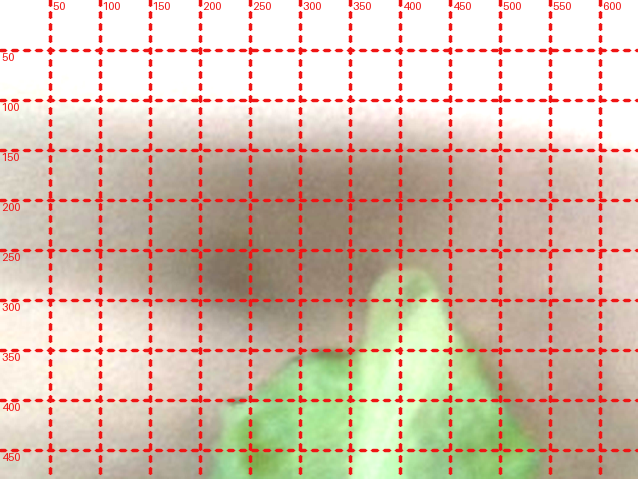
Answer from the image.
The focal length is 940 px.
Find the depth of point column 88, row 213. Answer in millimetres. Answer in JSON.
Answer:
{"value_mm": 171}
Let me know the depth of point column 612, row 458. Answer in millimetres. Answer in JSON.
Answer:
{"value_mm": 170}
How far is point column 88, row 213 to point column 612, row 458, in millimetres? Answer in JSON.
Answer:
{"value_mm": 106}
